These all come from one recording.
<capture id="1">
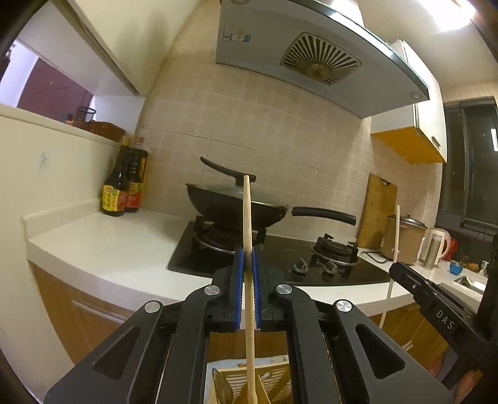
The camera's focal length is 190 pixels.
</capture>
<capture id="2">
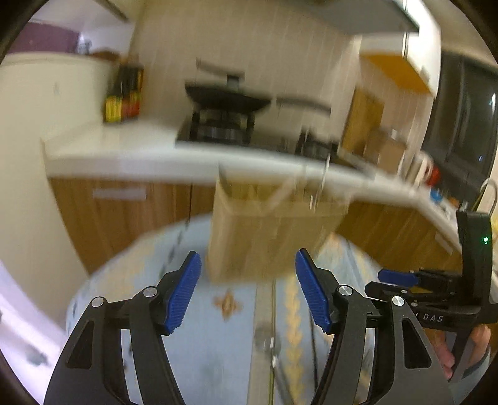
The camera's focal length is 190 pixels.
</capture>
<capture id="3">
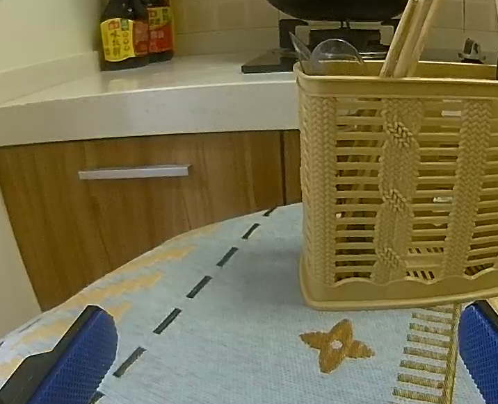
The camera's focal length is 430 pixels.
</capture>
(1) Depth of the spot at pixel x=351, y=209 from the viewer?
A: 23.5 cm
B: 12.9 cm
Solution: A
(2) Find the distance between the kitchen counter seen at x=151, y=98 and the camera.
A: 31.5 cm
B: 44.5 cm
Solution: B
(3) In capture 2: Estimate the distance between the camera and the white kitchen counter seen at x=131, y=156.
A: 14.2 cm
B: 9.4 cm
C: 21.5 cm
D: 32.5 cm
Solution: D
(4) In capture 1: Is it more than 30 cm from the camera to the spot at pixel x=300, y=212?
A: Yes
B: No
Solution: A
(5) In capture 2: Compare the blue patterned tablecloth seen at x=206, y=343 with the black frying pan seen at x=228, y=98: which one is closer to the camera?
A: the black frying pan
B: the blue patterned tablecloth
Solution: B
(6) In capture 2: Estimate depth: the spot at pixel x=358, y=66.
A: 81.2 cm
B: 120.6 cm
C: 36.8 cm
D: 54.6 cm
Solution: A
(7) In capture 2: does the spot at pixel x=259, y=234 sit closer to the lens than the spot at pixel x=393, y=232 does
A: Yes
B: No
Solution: A
